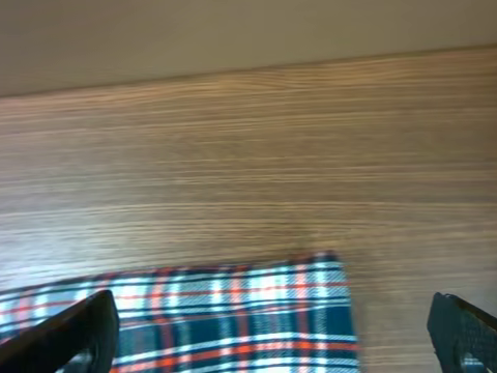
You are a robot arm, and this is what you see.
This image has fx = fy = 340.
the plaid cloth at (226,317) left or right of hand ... left
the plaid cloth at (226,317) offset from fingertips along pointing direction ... 0.090 meters
